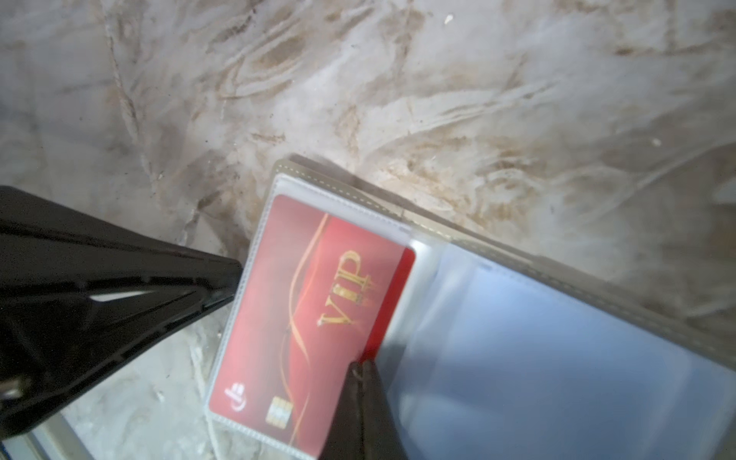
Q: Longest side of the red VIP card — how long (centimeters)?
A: 8.5 cm
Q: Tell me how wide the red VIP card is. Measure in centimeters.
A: 5.4 cm
